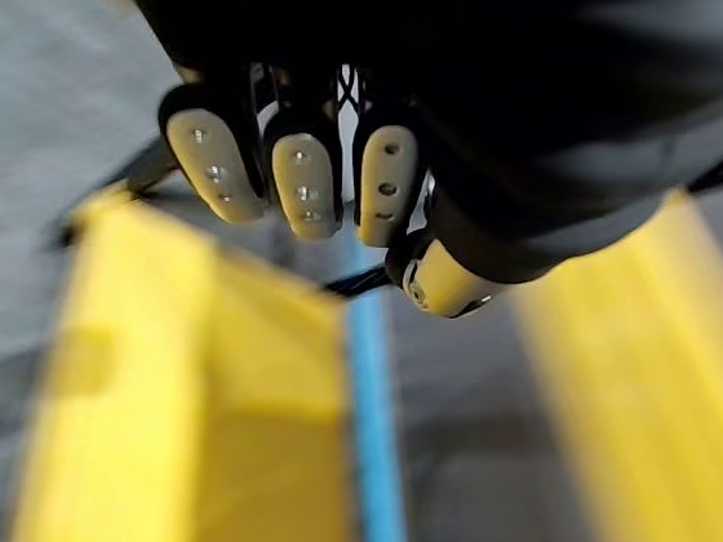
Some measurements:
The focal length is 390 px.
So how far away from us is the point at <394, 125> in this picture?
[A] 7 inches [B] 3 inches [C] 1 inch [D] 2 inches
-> [B] 3 inches
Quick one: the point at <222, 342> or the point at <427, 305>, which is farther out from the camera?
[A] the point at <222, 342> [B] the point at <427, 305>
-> [A] the point at <222, 342>
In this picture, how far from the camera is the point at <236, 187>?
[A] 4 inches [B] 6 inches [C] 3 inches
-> [A] 4 inches
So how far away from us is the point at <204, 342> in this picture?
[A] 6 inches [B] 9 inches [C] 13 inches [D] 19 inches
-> [D] 19 inches
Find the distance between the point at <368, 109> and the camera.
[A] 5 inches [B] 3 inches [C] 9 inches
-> [B] 3 inches
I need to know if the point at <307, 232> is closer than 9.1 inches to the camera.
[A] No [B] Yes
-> [B] Yes
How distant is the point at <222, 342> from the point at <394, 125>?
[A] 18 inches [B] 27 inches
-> [A] 18 inches
